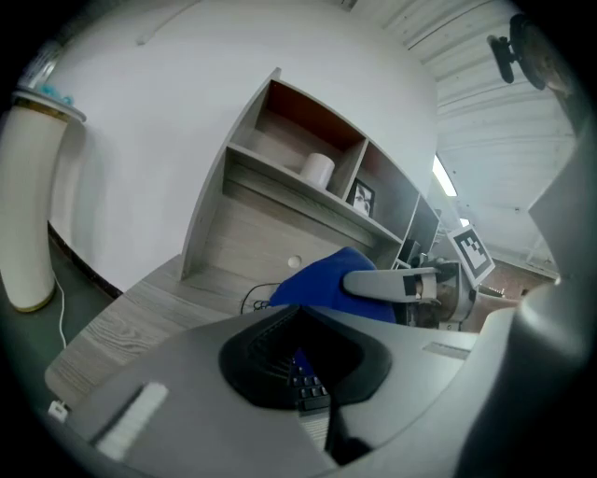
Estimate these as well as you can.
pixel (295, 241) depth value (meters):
0.48
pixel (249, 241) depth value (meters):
0.44
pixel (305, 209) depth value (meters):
0.45
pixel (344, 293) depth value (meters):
0.14
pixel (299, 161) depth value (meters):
0.43
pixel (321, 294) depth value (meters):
0.14
